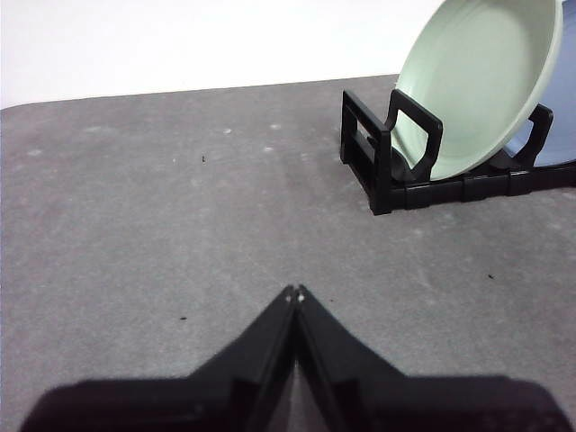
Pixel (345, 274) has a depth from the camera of 30.2 cm.
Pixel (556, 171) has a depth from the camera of 37.7 cm.
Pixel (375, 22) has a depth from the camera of 68.4 cm.
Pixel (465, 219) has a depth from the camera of 35.3 cm.
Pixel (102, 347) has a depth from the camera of 25.4 cm.
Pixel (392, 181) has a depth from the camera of 36.8 cm.
